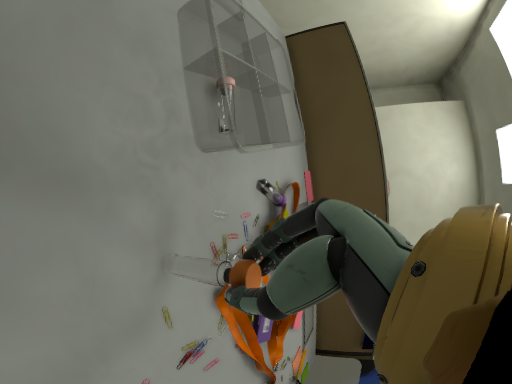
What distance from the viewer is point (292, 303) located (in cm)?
7.6

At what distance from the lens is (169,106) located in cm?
20.1

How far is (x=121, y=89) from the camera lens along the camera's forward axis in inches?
5.81

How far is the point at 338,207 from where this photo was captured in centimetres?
9.4

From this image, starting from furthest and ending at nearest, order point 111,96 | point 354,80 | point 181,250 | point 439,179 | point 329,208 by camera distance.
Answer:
point 439,179 > point 354,80 > point 181,250 > point 111,96 > point 329,208

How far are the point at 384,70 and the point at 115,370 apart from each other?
10.815ft

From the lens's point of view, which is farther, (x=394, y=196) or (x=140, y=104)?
(x=394, y=196)

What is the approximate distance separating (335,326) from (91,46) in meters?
1.049

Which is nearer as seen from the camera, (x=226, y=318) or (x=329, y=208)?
(x=329, y=208)

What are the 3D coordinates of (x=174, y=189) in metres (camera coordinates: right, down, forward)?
(-0.084, -0.003, 0.204)

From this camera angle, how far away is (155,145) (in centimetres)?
18.5

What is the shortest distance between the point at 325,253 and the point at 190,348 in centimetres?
21.9

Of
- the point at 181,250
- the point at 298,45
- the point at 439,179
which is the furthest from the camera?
the point at 439,179

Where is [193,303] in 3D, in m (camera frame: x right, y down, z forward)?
(-0.070, 0.126, 0.205)

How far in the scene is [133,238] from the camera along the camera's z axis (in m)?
0.155

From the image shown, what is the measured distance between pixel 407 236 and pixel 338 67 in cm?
238.5

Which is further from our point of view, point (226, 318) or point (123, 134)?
point (226, 318)

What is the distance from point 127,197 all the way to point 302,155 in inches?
22.93

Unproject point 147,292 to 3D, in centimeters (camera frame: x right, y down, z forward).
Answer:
(-9.9, 9.2, 15.8)

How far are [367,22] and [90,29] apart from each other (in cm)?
219.2

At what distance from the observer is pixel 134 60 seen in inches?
6.14

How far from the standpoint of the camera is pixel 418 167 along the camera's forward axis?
2003 millimetres

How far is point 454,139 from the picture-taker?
1.712 meters
